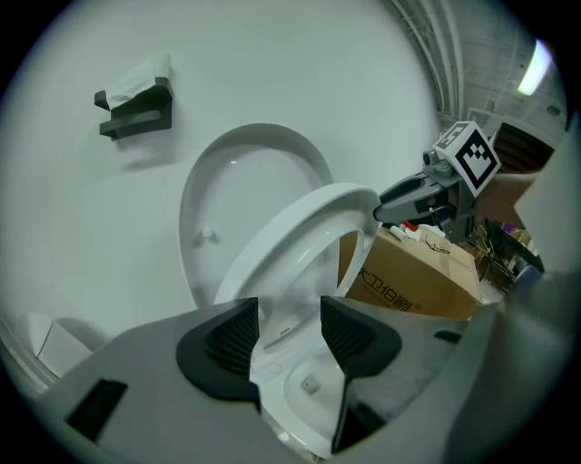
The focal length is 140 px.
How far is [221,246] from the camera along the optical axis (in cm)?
22.8

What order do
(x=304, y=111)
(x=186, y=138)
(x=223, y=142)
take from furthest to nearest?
(x=304, y=111)
(x=186, y=138)
(x=223, y=142)

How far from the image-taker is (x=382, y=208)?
0.557 ft

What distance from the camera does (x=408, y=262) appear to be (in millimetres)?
484

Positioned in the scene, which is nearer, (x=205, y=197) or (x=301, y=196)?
(x=205, y=197)

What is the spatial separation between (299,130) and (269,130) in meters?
0.277

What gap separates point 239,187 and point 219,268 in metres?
0.153

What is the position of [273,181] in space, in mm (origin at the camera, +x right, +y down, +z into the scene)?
(-32, -100, 261)

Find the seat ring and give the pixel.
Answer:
[300,236]

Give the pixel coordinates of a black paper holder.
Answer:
(136,107)

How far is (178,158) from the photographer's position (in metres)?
0.274

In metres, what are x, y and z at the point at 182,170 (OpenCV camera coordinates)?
(-0.287, -0.165, 0.293)

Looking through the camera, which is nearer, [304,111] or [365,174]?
[304,111]

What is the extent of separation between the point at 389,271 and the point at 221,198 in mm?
737

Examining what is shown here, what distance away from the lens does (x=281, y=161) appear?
258mm

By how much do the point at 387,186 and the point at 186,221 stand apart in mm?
1233

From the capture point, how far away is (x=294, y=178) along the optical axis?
288 mm

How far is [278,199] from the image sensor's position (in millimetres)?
279

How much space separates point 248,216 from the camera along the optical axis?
0.814 feet
